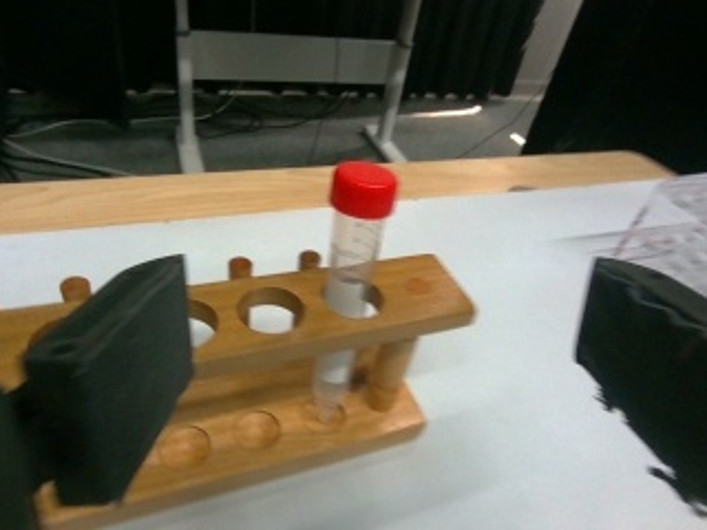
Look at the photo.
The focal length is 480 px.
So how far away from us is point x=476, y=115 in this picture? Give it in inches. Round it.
Approximately 93 in.
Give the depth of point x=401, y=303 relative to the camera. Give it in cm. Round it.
Looks like 18 cm.
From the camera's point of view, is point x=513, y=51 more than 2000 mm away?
Yep.
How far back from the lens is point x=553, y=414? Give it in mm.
About 255 mm.
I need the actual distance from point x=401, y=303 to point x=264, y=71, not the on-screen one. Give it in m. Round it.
That's roughly 1.63 m.
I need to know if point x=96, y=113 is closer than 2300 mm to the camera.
Yep.
